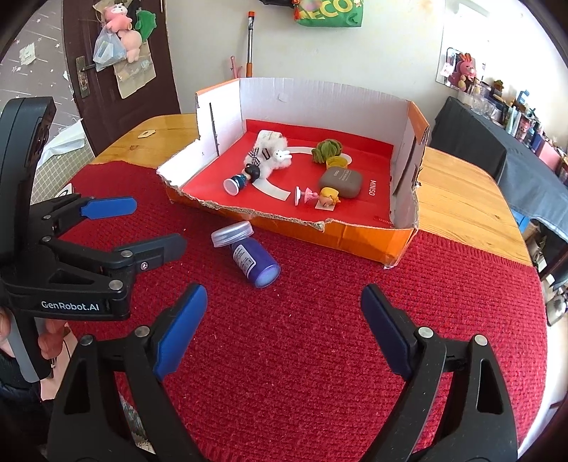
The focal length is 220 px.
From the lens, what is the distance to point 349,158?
313mm

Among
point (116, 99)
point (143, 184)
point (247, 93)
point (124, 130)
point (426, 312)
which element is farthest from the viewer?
point (124, 130)

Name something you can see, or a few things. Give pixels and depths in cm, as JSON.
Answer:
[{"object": "box", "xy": [354, 236], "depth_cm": 16.6}, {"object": "red mat", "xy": [319, 338], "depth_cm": 15.3}]

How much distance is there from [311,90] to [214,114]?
0.501 ft

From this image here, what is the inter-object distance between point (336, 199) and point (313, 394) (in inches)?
7.45

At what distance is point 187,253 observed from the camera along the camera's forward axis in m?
0.21

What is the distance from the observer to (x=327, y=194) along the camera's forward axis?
229mm

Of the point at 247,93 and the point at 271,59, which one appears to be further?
the point at 271,59

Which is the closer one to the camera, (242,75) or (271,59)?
(271,59)

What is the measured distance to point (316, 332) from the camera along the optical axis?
0.16 metres

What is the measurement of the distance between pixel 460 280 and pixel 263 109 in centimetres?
38.1

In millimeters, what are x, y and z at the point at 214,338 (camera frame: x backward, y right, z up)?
(-153, -54, -89)

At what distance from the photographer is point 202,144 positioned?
0.29 metres

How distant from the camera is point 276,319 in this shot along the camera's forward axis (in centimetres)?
16.5

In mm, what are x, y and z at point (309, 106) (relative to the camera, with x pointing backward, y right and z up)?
(-310, 43, 192)

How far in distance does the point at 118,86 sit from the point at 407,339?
157.5cm

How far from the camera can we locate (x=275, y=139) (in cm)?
28.4

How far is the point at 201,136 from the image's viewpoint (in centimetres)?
28.4
